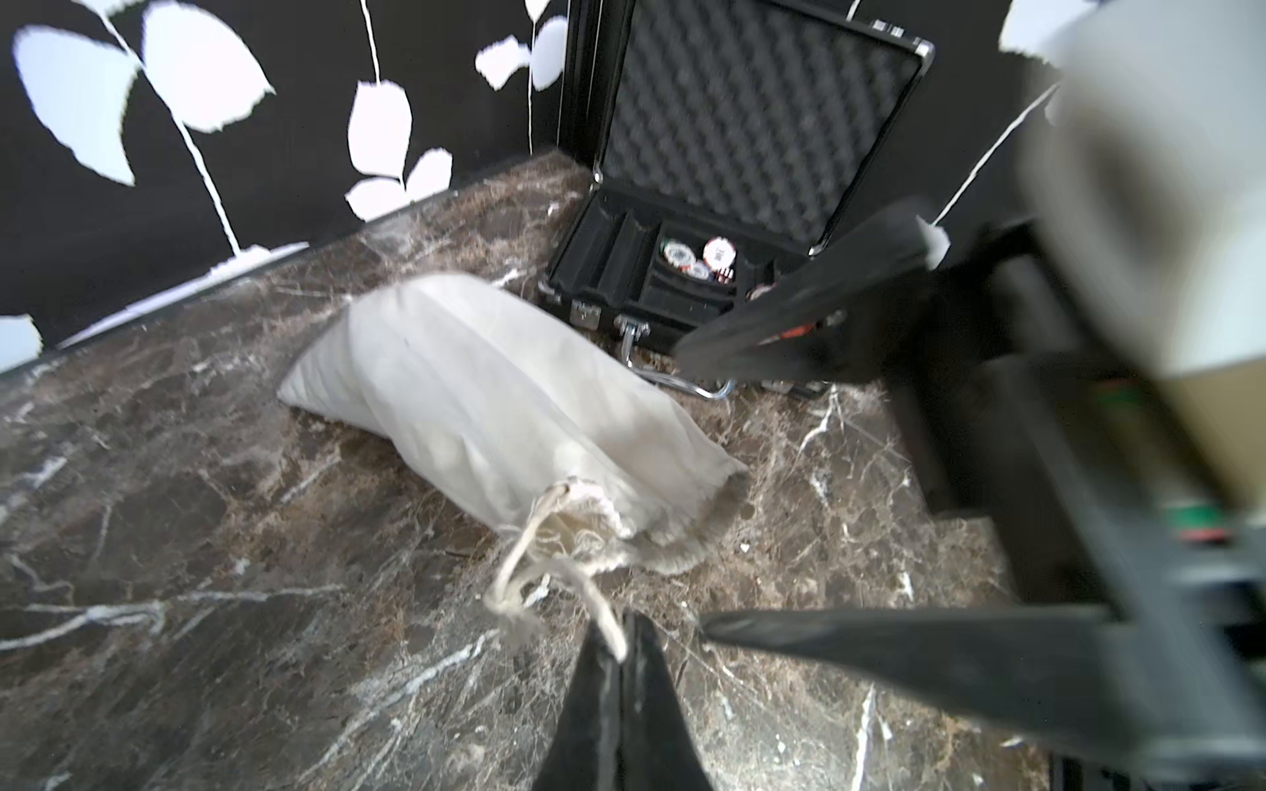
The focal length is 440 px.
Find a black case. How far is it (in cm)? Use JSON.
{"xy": [758, 94], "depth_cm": 47.6}
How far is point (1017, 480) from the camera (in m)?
0.095
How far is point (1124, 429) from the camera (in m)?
0.086
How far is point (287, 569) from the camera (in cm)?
27.8
